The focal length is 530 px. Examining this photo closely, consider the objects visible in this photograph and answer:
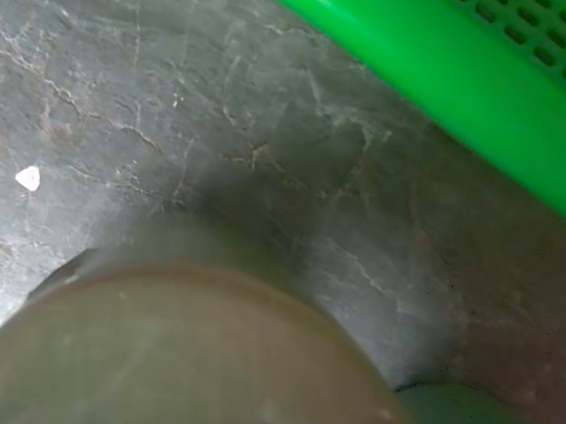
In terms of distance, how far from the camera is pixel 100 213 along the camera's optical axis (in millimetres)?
183

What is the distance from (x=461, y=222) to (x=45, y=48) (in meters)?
0.159

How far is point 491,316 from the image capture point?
21.0 cm

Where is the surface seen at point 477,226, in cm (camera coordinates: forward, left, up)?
(20.7, -6.5, -0.5)

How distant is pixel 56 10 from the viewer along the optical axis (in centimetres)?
17.5

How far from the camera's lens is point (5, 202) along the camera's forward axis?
17.6cm

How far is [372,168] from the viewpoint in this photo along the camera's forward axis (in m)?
0.199

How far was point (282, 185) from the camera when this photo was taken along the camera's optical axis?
0.194m

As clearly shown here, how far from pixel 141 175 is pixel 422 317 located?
0.112m

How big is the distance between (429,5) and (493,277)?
13.4cm

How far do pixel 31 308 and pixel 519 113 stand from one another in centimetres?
8.4

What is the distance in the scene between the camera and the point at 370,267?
0.662 ft

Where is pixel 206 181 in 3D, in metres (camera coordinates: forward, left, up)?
(0.189, 0.029, 0.010)

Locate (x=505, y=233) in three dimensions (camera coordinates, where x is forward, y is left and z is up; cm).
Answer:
(20.9, -7.4, -0.7)

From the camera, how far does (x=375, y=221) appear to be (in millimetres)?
201

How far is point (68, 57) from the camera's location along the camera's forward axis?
17.7 centimetres
